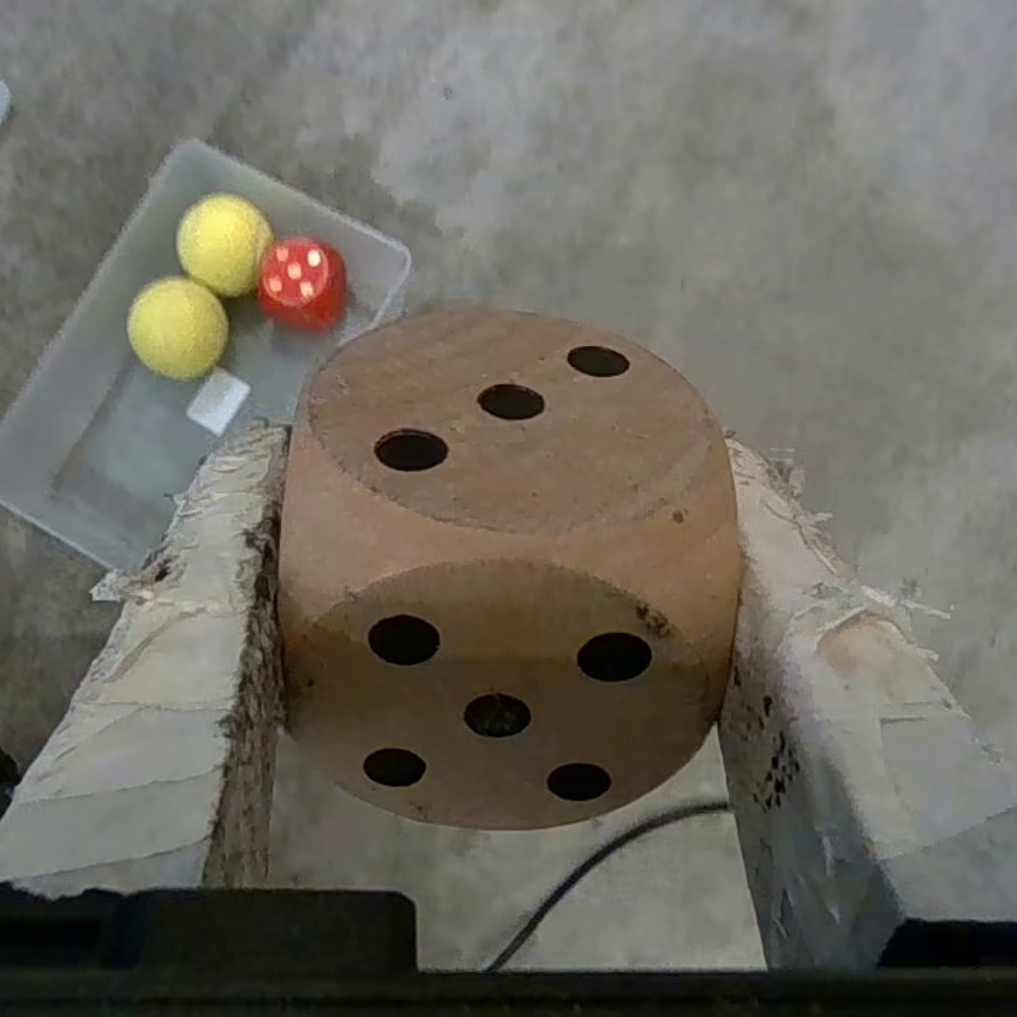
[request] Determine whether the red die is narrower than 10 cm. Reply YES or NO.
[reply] YES
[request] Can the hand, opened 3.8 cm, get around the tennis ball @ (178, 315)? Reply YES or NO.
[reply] NO
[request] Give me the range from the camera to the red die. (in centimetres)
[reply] 60.2 cm
